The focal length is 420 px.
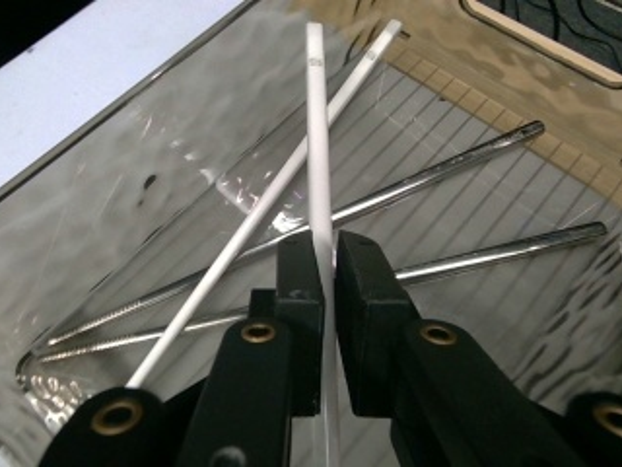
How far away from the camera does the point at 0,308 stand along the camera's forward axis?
143 mm

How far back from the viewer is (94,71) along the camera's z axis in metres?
0.23

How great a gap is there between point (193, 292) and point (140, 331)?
0.03m

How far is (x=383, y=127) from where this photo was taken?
21.3 centimetres

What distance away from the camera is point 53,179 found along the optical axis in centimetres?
12.8

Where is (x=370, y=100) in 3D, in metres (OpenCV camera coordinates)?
(0.030, -0.068, 0.219)

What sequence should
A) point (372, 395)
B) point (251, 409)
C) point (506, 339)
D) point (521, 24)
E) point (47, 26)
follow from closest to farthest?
1. point (251, 409)
2. point (372, 395)
3. point (506, 339)
4. point (521, 24)
5. point (47, 26)

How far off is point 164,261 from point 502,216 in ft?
0.50

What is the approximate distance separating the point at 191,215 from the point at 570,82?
18.2 centimetres

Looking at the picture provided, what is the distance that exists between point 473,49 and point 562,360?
0.15m

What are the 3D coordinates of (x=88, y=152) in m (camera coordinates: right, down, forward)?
(-0.073, -0.026, 0.133)

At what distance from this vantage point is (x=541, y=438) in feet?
0.17

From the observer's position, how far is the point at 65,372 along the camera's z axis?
0.545ft

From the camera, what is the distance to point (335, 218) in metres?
0.19

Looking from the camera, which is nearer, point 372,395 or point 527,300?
point 372,395

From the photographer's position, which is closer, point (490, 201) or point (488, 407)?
point (488, 407)

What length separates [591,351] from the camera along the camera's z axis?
0.17 m

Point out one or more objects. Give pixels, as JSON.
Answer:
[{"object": "thin white stick", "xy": [315, 125]}]
